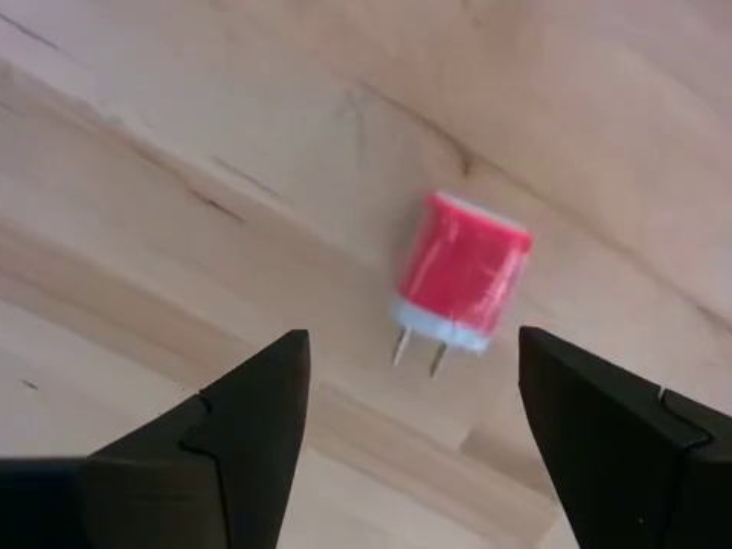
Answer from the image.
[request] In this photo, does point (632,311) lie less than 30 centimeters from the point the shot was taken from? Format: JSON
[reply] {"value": true}
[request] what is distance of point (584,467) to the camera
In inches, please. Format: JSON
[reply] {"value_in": 3.1}
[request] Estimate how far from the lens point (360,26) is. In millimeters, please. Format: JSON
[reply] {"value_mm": 142}
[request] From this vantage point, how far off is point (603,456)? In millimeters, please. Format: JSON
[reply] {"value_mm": 73}
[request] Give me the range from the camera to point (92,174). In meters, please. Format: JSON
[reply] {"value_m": 0.160}
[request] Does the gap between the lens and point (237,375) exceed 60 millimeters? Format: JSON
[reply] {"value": true}
